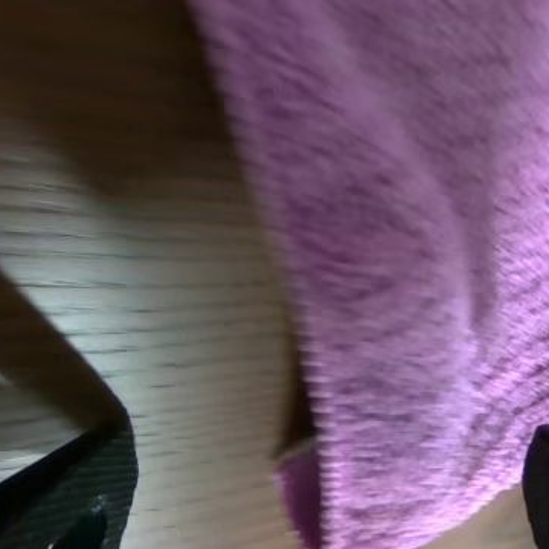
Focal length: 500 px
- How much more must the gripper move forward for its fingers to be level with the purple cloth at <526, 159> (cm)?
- 3 cm
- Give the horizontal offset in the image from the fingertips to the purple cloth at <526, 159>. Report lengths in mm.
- right by 43 mm
